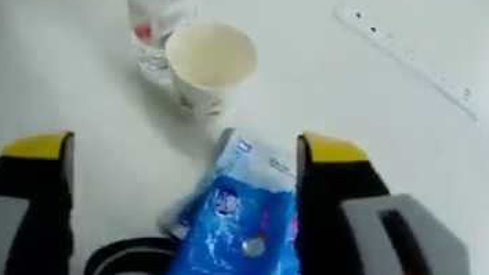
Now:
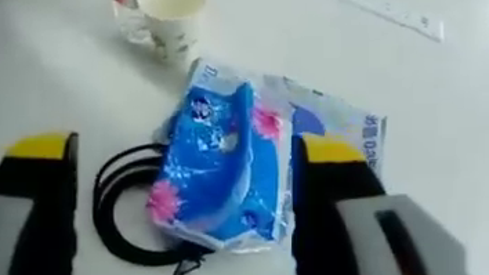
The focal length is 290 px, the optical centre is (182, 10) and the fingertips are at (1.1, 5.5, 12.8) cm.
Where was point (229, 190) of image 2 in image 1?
out of view
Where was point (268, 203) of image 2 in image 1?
out of view
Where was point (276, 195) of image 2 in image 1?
out of view
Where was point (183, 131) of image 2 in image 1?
[203, 229]
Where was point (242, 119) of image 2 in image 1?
[276, 230]
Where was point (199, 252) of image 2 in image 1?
out of view
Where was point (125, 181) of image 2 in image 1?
[123, 266]
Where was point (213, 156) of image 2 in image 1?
[232, 260]
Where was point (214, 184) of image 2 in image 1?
out of view
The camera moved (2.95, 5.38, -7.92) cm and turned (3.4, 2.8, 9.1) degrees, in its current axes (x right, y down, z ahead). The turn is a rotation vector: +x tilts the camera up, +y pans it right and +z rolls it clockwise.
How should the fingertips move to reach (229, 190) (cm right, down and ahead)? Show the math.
Match in image 1: out of view, so can't triangulate
Depth by eye ≈ 18.0 cm
Right of the camera ≈ 3.4 cm
Down from the camera ≈ 13.1 cm
From the fingertips = (right, down, depth) − fingertips = (3.4, 13.1, 18.0) − (1.1, 5.5, 12.8) = (2.3, 7.6, 5.2) cm
Between the fingers? no
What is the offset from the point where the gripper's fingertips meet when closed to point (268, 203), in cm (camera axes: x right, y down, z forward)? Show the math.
Match in image 1: out of view, so can't triangulate
Depth by eye ≈ 18.4 cm
Right of the camera ≈ 6.8 cm
Down from the camera ≈ 15.2 cm
From the fingertips = (right, down, depth) − fingertips = (6.8, 15.2, 18.4) − (1.1, 5.5, 12.8) = (5.7, 9.7, 5.6) cm
Between the fingers? no
